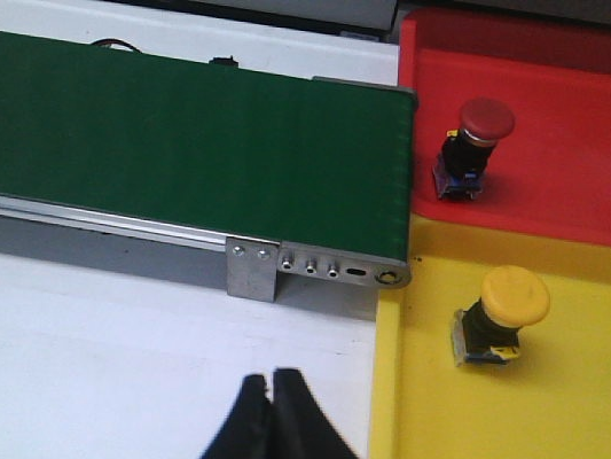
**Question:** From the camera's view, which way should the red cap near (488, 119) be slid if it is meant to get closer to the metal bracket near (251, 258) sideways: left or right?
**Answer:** left

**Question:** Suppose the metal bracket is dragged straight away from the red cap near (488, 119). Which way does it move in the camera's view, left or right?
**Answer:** left

